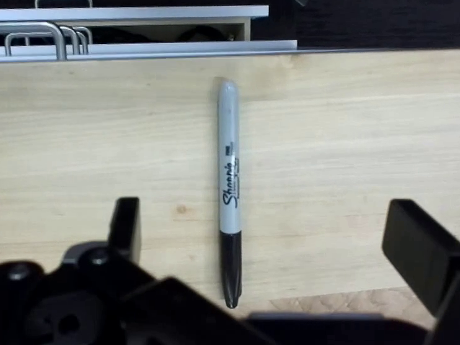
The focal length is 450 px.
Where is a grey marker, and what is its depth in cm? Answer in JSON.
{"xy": [229, 95], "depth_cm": 24.9}
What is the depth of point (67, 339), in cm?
11.4
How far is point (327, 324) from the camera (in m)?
0.095
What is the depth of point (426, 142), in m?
0.276
